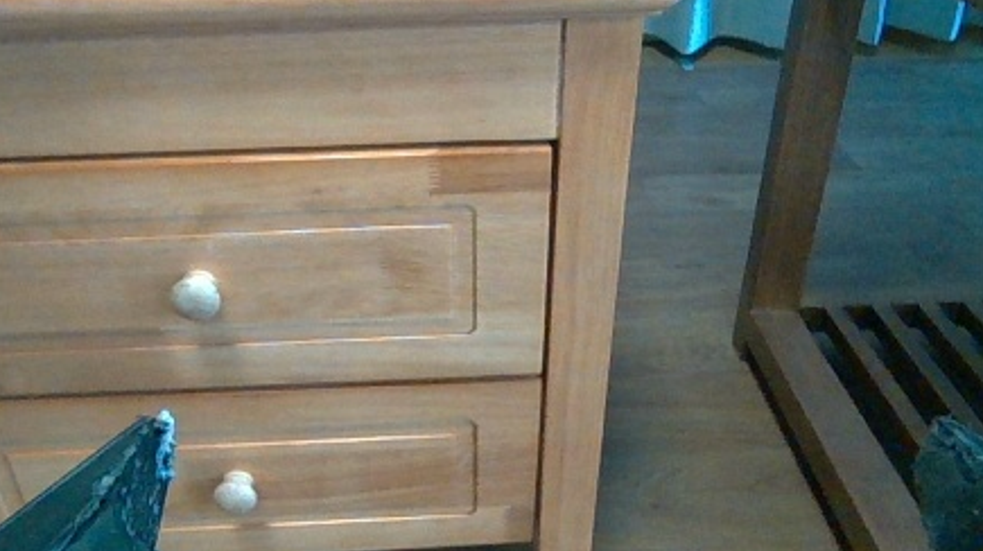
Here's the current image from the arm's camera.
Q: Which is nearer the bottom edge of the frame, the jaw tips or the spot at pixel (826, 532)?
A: the spot at pixel (826, 532)
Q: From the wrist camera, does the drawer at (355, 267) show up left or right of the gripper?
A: left
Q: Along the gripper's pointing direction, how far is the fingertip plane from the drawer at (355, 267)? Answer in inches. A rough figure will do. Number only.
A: 13
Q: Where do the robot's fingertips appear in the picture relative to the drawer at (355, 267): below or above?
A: below
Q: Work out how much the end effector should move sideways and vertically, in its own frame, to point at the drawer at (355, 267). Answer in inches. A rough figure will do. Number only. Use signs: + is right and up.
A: -2, -7
